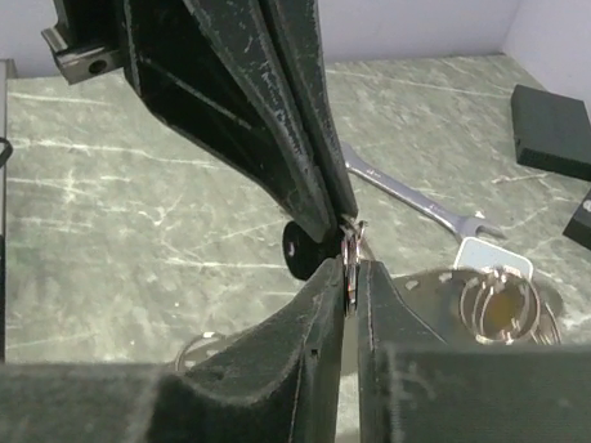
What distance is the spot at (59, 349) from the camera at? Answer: 16.8 inches
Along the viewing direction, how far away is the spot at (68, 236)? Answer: 19.9 inches
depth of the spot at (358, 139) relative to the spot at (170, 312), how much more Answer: 7.5 inches
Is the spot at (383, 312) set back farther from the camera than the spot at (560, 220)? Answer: No
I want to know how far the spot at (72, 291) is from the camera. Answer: 18.3 inches
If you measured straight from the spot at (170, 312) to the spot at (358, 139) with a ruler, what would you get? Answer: 12.0 inches
